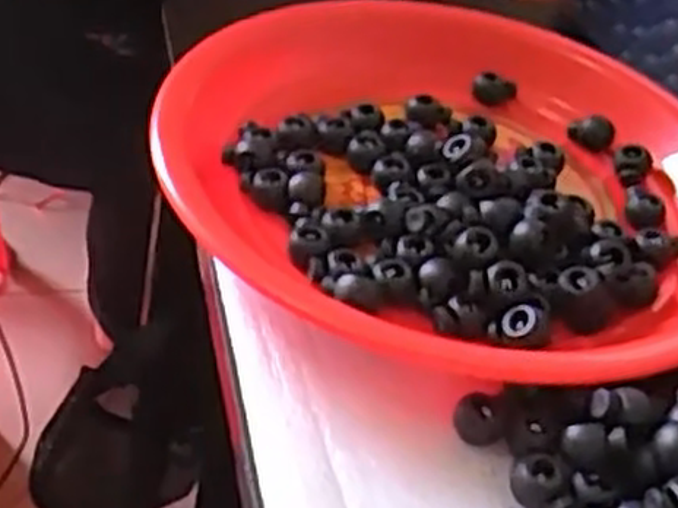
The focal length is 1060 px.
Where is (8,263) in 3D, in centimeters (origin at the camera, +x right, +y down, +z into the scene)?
(-44.9, 1.2, 142.5)

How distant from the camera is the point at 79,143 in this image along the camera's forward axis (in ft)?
3.04

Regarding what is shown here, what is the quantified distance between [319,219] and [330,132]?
0.196ft

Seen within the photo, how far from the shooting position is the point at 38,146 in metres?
0.92

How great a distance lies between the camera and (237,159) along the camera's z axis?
1.315ft

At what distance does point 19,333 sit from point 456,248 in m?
1.11

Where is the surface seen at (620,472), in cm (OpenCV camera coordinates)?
(8.0, 6.2, 31.5)

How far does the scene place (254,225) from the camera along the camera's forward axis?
388 mm

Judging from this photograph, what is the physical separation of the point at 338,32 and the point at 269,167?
10.7 centimetres

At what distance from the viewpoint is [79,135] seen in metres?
0.93

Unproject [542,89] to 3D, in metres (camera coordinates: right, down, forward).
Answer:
(0.092, -0.075, 0.480)

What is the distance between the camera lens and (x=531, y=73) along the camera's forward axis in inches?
18.89

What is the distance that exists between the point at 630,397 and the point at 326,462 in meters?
0.09

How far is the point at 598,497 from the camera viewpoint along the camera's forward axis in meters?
0.31

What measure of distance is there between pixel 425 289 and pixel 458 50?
0.536 feet

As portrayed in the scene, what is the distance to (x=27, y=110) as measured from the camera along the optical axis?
915mm

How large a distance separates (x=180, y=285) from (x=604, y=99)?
1.377ft

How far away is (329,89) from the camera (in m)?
0.47
